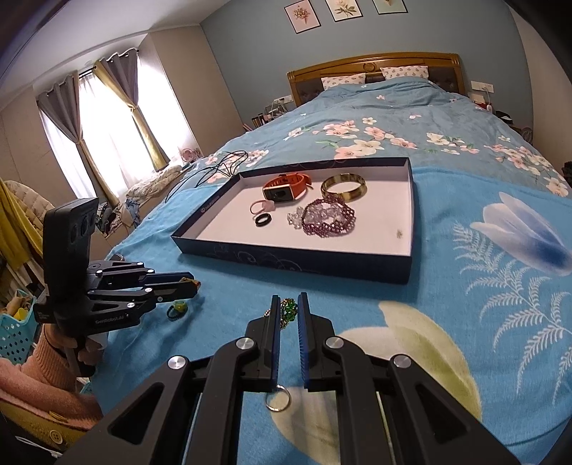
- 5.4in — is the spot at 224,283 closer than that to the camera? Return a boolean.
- False
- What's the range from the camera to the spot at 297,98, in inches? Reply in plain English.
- The depth of the spot at 297,98 is 78.8in.
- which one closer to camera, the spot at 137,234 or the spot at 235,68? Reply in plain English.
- Of the spot at 137,234 and the spot at 235,68, the one in front from the camera's view is the spot at 137,234.
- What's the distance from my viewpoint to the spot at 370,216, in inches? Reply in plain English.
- The camera depth at the spot at 370,216 is 8.9in.
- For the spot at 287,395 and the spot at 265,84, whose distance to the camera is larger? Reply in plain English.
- In terms of distance to the camera, between the spot at 287,395 and the spot at 265,84 the larger belongs to the spot at 265,84.
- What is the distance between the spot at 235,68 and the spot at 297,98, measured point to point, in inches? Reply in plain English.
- The spot at 235,68 and the spot at 297,98 sit about 39.6in from each other.
